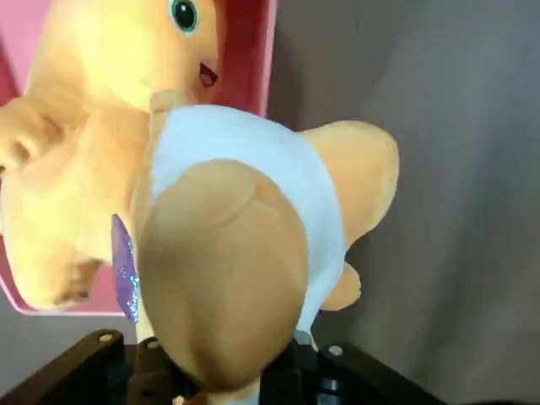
What depth would a depth sensor at the camera report for the point at column 511, row 17 (inches)? Just the number. Answer: 11.4
Estimate the camera's range to the point at column 115, row 225. Give it in inches. Just the number. Answer: 6.8
Which lies at the greater depth: the point at column 450, row 74 or the point at column 356, row 374? Answer: point at column 450, row 74
camera to the point at column 179, row 101 distance pls
Give it in inches. Just the number. Answer: 5.8
How far do you reckon the point at column 345, row 283 is from the point at column 450, row 74 (inches)? Just the number. Answer: 9.9
How far off is the point at column 511, row 17 from the point at column 356, row 374 (inches)? Just the number. Answer: 13.8
